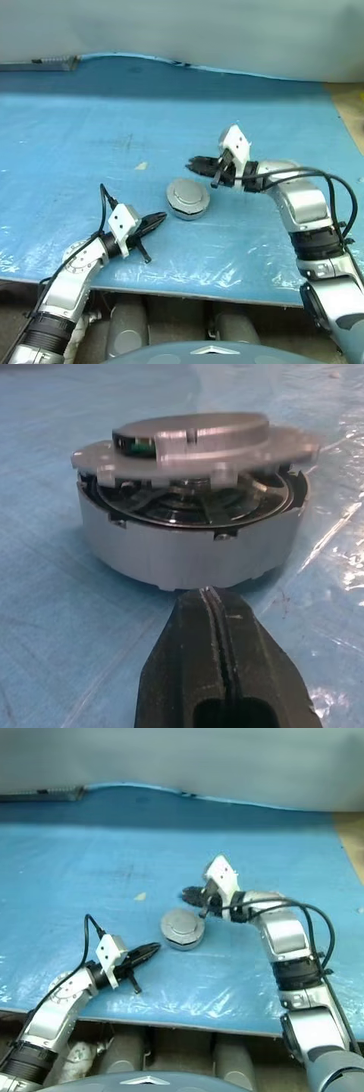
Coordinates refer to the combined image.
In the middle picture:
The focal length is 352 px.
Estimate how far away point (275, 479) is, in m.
0.14
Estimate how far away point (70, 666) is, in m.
0.11
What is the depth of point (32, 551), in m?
0.16
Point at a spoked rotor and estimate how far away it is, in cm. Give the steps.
Pixel: (187, 505)
Edges: (81, 508), (306, 493)
Size in the image = sqrt((306 - 81)^2 + (508 - 493)^2) = 225 px
Physical size: about 8.5 cm
Depth = focal length * physical size / size in the image = 352 * 8.5 / 225 = 13.3 cm
